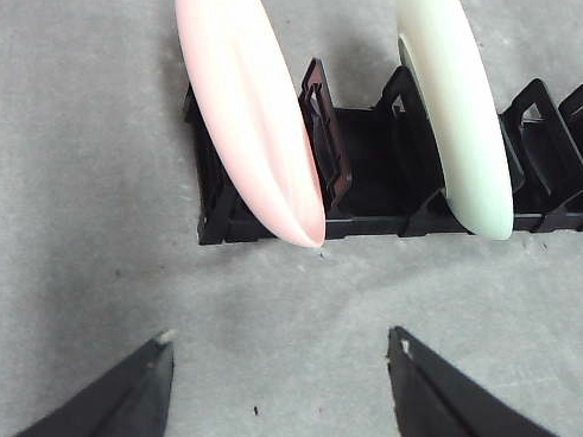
The long black plastic dish rack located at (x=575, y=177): nearer than 20 cm to the end effector's fingertips? (Y/N) -> N.
Along the direction of approach, how far does the pink plate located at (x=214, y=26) lie ahead of the tips? I need it in centimeters. Reply in plain English. -> 17.1 cm along the approach axis.
What is the two-direction offset between the gripper axis and the pink plate? I need it in centimeters. Reply in plain English. -> Move the gripper 3.4 cm left and 6.6 cm up.
